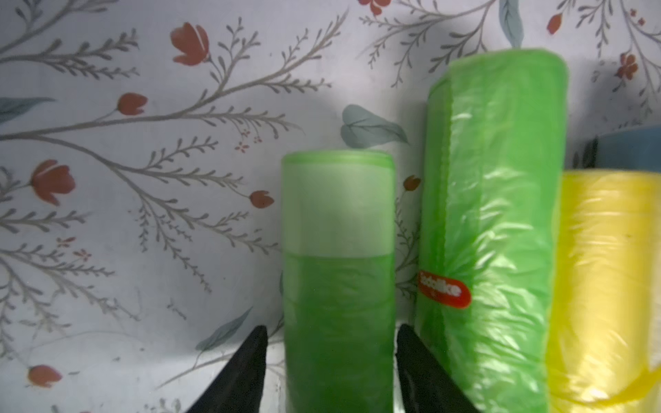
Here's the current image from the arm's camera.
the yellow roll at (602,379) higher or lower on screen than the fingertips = lower
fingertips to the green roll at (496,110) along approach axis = 14 millimetres
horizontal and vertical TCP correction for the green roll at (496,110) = right 52 millimetres, up 80 millimetres
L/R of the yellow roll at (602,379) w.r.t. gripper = right
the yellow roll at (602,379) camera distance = 81 millimetres
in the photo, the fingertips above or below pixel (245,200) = below
